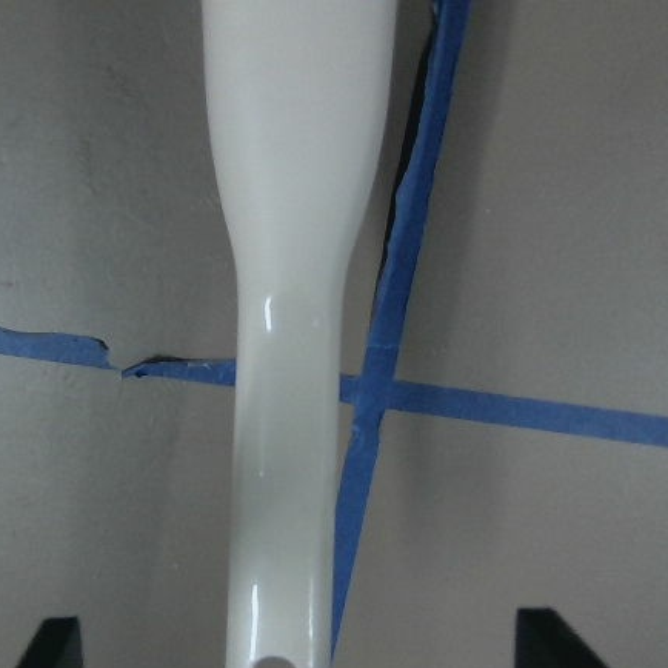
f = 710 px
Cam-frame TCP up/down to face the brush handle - up
